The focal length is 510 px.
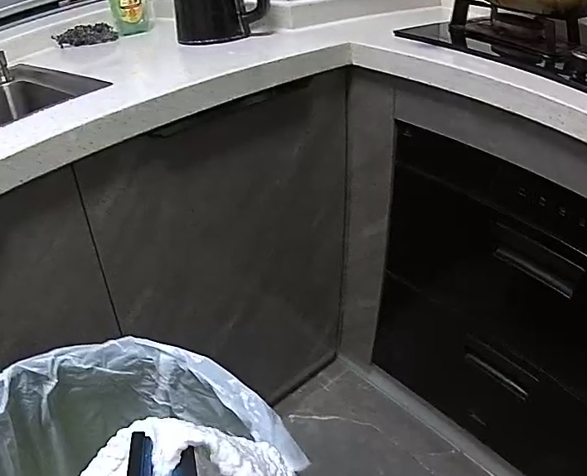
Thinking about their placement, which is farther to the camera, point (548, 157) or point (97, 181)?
point (548, 157)

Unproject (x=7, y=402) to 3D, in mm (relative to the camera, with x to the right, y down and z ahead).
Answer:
(-191, 110, 295)

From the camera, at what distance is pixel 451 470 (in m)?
1.038

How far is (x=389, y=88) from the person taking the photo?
0.837 m

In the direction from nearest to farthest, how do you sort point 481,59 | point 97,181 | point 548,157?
1. point 97,181
2. point 548,157
3. point 481,59

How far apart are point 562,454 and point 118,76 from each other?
40.43 inches

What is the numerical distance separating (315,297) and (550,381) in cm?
51.0

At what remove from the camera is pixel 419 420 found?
114.5 centimetres

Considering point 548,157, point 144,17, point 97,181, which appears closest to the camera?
point 97,181

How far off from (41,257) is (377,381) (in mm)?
880

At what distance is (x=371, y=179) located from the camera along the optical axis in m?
0.958

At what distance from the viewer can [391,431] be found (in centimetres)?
112.2

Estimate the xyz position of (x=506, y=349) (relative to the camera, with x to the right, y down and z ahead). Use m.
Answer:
(0.405, 0.187, 0.888)

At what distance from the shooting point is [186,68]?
714 millimetres

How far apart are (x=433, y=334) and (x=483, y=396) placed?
0.166 metres

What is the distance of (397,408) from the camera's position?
3.864ft

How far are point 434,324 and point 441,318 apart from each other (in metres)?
0.025

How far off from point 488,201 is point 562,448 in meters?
0.492

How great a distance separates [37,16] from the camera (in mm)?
1003

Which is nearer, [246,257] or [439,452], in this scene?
[246,257]

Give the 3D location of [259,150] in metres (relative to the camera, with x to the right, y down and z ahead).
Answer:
(-0.048, -0.136, 0.795)

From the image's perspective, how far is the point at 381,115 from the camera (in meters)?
0.877
